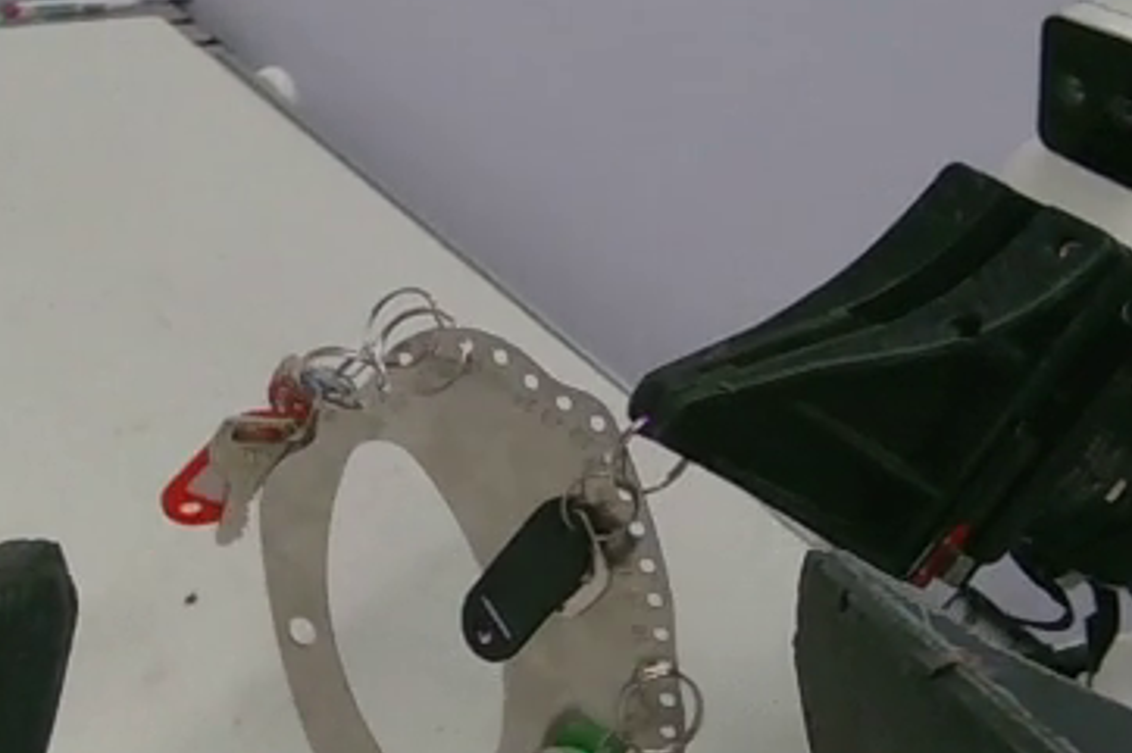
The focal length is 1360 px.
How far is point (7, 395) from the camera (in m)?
0.64
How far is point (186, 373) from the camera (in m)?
0.71
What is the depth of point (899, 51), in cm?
82.4
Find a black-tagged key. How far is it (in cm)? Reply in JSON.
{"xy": [542, 570], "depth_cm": 33.4}
